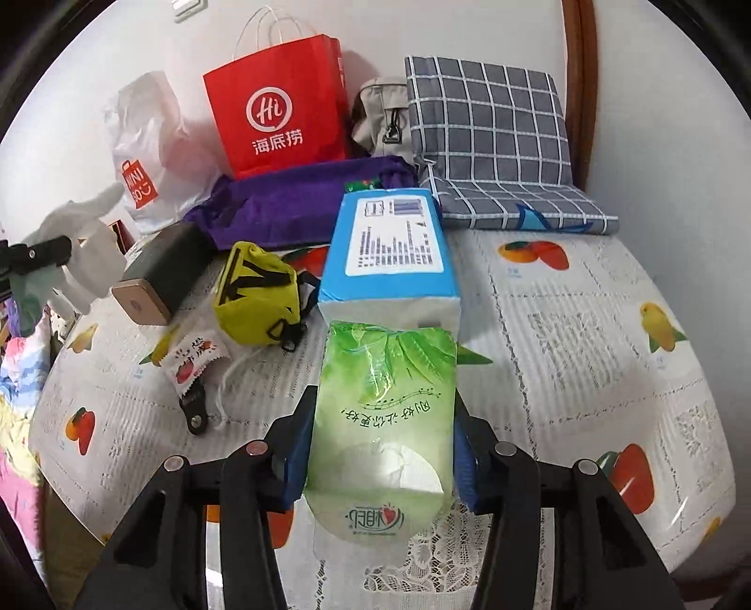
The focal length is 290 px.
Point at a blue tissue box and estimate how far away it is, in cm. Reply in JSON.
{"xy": [390, 249], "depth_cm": 20.1}
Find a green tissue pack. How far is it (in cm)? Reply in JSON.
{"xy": [385, 413], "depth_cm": 9.8}
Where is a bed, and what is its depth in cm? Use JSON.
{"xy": [587, 329], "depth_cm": 20.5}
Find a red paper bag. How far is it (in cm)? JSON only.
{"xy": [282, 103], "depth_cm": 36.3}
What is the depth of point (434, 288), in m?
0.17
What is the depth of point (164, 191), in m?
0.39
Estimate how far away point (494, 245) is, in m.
0.29
